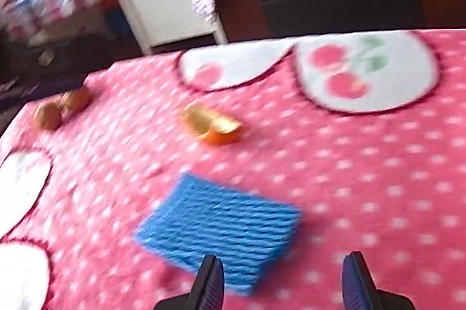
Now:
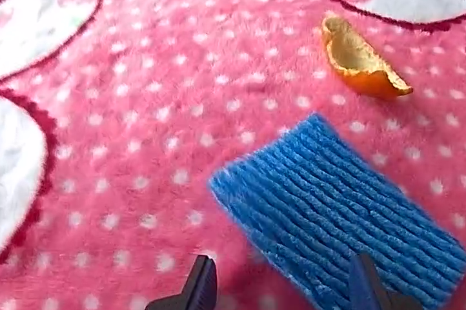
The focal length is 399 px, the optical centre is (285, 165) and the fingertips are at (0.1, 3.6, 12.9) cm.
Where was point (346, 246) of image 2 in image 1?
[214, 235]
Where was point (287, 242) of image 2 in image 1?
[179, 248]
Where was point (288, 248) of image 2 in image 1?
[180, 250]
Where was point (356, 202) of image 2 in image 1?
[217, 210]
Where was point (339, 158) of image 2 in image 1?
[202, 191]
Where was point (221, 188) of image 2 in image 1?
[141, 234]
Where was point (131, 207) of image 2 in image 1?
[101, 267]
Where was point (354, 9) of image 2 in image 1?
[210, 92]
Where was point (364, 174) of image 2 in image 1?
[220, 193]
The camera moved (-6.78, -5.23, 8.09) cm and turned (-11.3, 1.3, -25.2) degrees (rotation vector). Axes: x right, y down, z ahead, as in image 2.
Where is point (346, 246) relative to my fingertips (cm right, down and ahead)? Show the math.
In image 1: (214, 235)
Lens distortion: small
With the camera's turn undone = (214, 235) rotated by (11.3, -1.3, 25.2) degrees = (199, 120)
Parallax in x = 199 - 346 = -147 px
Pixels from centre = 199 - 285 = -86 px
Depth = (focal length * move right - pixels from centre * move ahead) / parallax = (399 * (-6.78) - (-86) * 8.09) / (-147) = (-2705.22 - (-695.74)) / (-147) = -2009.48 / (-147) = 13.7 cm
Right of the camera = (x - centre x) * depth / focal length = (346 - 285) * 13.7 / 399 = 2.1 cm
Down from the camera = (y - centre y) * depth / focal length = (246 - 165) * 13.7 / 399 = 2.8 cm
From the fingertips = (right, down, depth) - fingertips = (2.1, 2.8, 13.7) - (0.1, 3.6, 12.9) = (2.0, -0.8, 0.8) cm
If I closed now, would that point be between the fingertips? maybe
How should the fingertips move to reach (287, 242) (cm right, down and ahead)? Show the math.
In image 1: (179, 248)
Lens distortion: small
With the camera's turn undone = (179, 248) rotated by (11.3, -1.3, 25.2) degrees = (162, 116)
Parallax in y = 116 - 242 = -126 px
Pixels from centre = 116 - 165 = -49 px
Depth = (focal length * move down - pixels from centre * move ahead) / parallax = (399 * (-5.23) - (-49) * 8.09) / (-126) = (-2086.77 - (-396.41)) / (-126) = -1690.36 / (-126) = 13.4 cm
Right of the camera = (x - centre x) * depth / focal length = (287 - 285) * 13.4 / 399 = 0.1 cm
Down from the camera = (y - centre y) * depth / focal length = (242 - 165) * 13.4 / 399 = 2.6 cm
From the fingertips = (right, down, depth) - fingertips = (0.1, 2.6, 13.4) - (0.1, 3.6, 12.9) = (0.0, -1.0, 0.5) cm
If I closed now, would that point be between the fingertips? maybe
